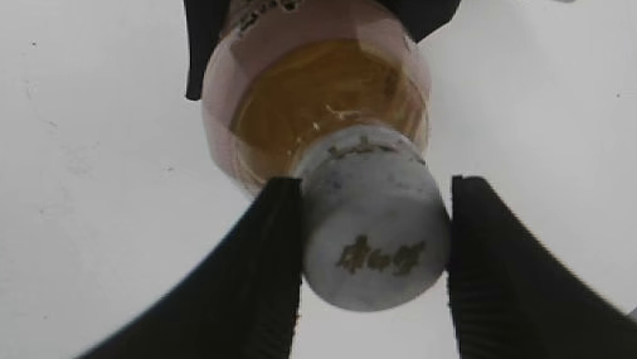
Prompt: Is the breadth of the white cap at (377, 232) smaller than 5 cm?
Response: yes

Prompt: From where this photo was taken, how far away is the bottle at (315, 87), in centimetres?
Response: 13.0 cm

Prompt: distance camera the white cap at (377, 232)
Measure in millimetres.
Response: 106 mm

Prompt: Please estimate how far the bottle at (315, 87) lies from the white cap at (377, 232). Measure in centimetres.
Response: 3.7 cm

